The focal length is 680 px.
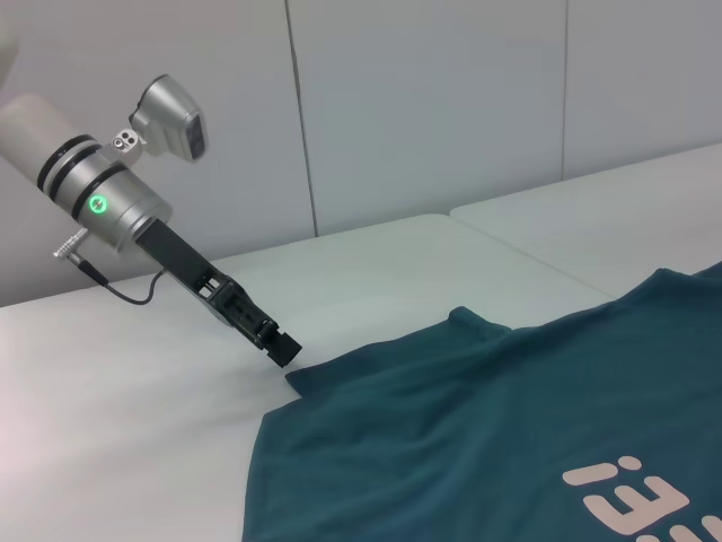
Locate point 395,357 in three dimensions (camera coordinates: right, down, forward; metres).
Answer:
(0.023, 0.070, 0.572)

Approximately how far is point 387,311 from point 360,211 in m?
0.283

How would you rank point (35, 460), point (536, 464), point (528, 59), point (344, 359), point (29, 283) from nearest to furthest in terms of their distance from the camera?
point (536, 464)
point (35, 460)
point (344, 359)
point (29, 283)
point (528, 59)

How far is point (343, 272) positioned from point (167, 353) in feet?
0.724

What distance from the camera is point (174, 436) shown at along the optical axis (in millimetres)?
505

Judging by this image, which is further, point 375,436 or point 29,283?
point 29,283

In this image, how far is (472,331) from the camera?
597 mm

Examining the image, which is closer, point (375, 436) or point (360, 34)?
point (375, 436)

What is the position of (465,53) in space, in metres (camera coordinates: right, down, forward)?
(0.125, -0.284, 0.884)

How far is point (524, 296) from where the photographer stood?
66.4cm

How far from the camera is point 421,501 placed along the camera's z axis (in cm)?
41.0

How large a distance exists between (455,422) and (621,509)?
12.3 centimetres

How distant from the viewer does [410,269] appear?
75.2 centimetres

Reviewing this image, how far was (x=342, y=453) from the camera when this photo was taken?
45.9 cm

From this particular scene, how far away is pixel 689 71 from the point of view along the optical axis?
3.380 ft

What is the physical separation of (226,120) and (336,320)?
303 mm

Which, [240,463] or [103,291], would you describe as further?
[103,291]

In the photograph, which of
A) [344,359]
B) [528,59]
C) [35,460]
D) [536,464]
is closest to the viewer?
[536,464]

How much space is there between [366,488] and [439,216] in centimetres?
53.8

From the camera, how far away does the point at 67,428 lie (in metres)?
0.526

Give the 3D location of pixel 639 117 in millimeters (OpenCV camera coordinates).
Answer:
(406, -234, 1032)

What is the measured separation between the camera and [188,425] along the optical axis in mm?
515

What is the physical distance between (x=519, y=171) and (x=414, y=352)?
500 mm
